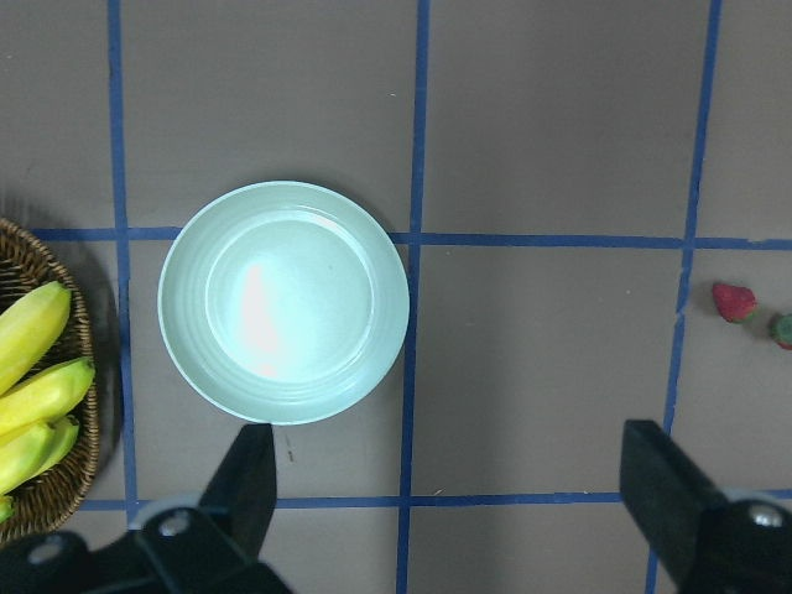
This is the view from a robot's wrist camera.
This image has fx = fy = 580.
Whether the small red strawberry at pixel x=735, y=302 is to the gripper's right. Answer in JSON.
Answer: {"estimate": true}
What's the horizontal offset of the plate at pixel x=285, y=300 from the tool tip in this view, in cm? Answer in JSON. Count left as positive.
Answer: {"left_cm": 11.9}
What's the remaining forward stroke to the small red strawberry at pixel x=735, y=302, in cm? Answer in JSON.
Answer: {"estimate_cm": 34.7}
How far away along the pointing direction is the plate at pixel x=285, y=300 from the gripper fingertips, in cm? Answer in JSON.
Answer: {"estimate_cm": 32.1}
